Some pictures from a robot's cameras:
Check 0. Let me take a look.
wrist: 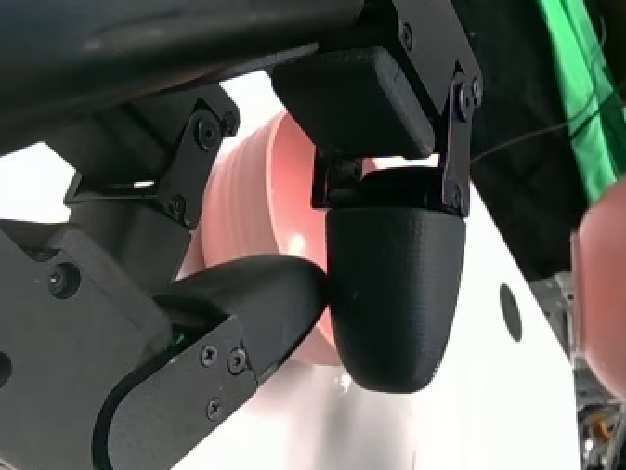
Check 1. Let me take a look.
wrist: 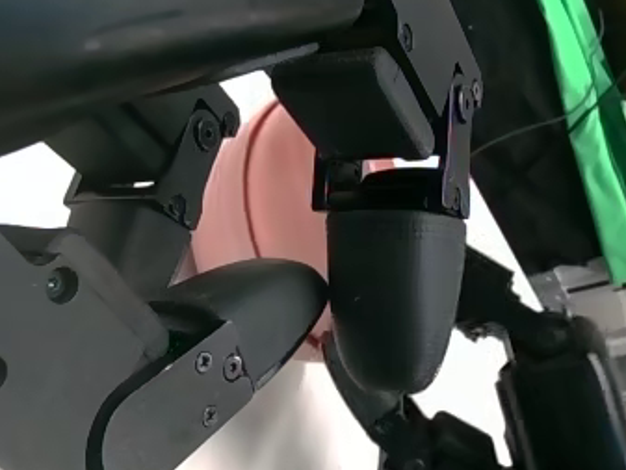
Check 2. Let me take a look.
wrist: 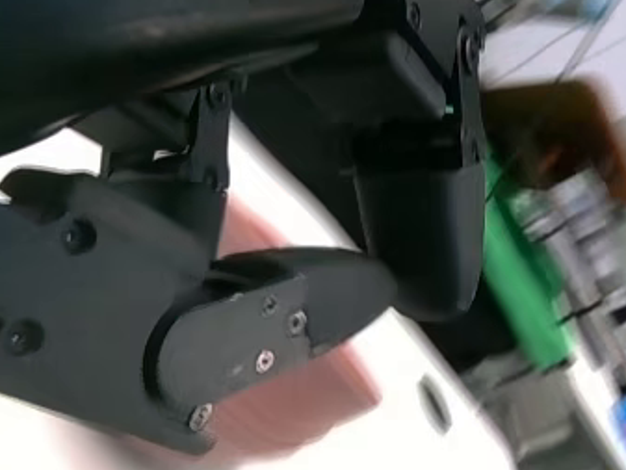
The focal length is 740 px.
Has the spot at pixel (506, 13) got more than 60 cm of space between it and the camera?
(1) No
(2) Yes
(2)
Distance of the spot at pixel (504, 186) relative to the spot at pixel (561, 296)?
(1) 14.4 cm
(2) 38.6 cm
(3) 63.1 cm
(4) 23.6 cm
(4)
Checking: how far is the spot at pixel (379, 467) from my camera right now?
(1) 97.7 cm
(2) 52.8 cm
(2)
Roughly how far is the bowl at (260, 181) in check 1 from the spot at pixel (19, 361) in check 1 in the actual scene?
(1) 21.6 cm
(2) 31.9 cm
(1)
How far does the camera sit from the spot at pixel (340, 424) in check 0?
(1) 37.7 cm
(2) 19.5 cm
(1)
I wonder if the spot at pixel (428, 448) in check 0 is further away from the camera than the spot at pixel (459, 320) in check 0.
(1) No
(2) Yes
(1)
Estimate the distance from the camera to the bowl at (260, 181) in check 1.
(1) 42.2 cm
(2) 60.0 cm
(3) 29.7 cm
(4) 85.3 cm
(3)
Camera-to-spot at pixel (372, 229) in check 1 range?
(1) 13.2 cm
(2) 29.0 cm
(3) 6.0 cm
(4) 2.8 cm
(1)
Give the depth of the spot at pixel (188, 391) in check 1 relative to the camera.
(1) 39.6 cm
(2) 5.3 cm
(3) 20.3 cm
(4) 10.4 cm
(4)
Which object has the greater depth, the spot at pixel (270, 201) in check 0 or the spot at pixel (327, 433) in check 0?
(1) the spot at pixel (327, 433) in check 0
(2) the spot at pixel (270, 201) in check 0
(1)
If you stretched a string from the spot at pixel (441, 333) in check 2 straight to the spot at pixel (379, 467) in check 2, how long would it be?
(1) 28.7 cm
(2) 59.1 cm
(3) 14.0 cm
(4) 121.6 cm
(2)
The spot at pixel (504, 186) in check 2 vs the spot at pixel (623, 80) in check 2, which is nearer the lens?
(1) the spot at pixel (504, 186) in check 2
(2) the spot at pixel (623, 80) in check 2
(1)
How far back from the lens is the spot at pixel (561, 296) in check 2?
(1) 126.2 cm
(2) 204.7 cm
(1)
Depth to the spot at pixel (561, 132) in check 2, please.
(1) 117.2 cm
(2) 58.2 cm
(1)
